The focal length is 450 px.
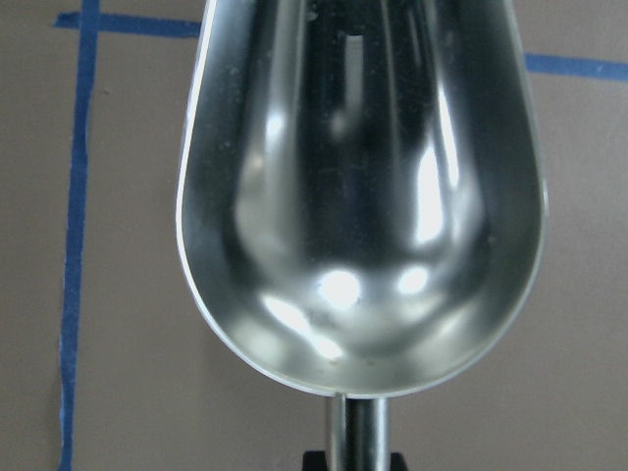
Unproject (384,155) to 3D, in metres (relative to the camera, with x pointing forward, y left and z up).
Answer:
(0.161, -0.024, 0.028)

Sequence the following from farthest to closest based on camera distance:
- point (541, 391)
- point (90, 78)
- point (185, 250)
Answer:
point (541, 391) → point (90, 78) → point (185, 250)

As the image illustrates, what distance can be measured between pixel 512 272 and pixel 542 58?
168mm

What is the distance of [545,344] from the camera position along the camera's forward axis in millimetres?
269

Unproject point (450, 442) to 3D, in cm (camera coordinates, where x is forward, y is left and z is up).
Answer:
(27.1, -8.1, -12.4)

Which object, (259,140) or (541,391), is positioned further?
(541,391)

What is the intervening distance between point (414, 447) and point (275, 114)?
21.5cm

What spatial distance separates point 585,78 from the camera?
0.843 ft

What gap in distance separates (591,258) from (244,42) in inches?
9.06

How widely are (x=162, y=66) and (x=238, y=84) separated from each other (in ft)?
0.385

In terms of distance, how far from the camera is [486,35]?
0.507 ft

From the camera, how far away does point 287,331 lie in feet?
0.470

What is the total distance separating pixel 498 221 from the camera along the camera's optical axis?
0.505 feet

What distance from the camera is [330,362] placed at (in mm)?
133

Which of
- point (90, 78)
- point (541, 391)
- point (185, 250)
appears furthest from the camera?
point (541, 391)

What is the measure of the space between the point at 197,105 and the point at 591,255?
237 mm

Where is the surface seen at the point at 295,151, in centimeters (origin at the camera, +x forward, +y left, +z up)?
(16.1, 0.7, 2.9)

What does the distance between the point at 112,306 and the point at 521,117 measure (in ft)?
0.751

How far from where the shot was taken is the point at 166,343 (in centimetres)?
26.2

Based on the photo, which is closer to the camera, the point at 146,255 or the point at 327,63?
the point at 327,63

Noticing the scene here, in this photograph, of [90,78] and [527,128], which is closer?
[527,128]

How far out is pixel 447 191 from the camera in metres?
0.159

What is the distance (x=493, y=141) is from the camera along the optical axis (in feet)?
0.517
